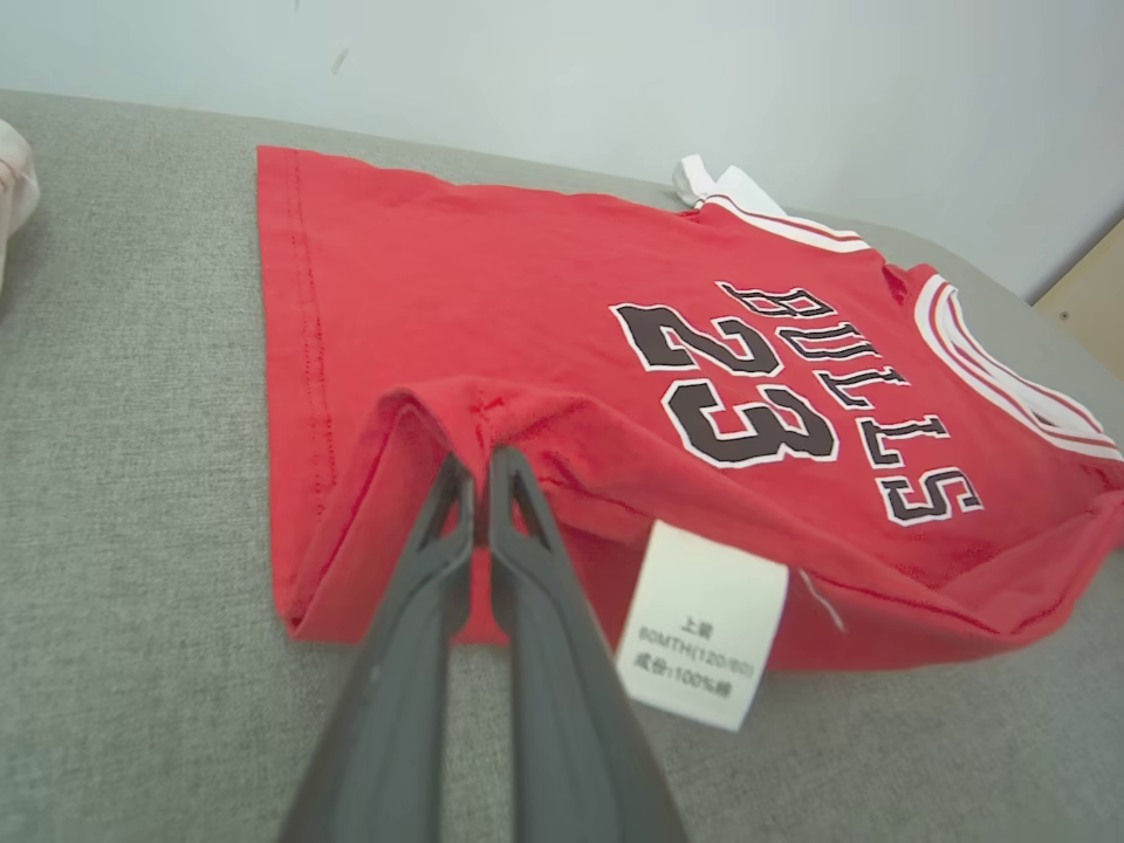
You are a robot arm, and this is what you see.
What's the white care label's width?
A. 5.2 centimeters B. 2.6 centimeters C. 1.3 centimeters D. 10.3 centimeters
Answer: B
How far do you reckon the garment at (738, 382) is from the white care label at (712, 589)?
A. 15.1 centimeters B. 7.8 centimeters C. 29.4 centimeters
Answer: A
